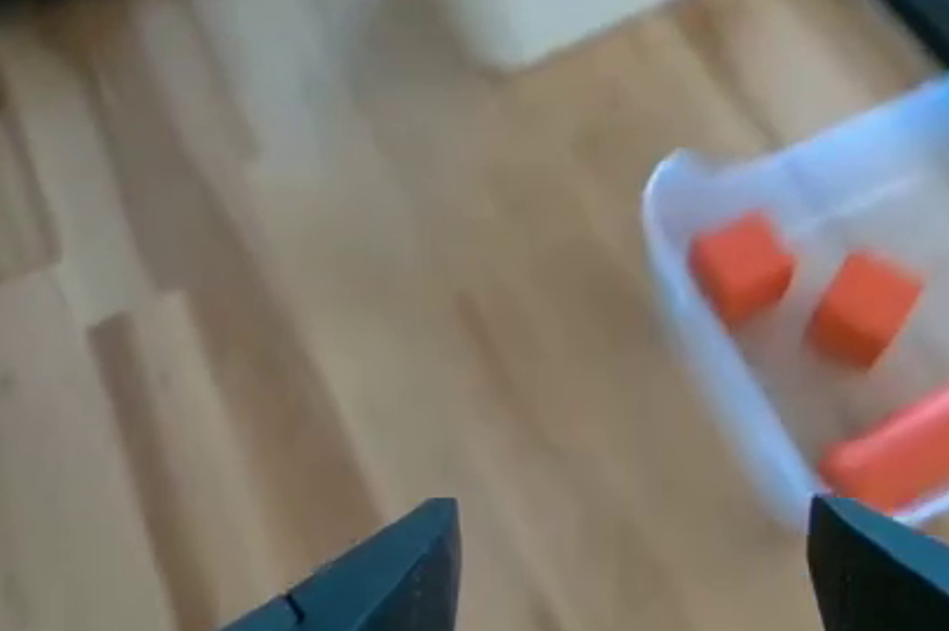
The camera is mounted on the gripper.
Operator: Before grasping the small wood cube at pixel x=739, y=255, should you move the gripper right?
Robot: Yes
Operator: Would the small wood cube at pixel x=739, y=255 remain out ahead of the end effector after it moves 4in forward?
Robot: Yes
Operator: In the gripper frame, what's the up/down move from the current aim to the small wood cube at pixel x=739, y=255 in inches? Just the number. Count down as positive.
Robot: -0.1
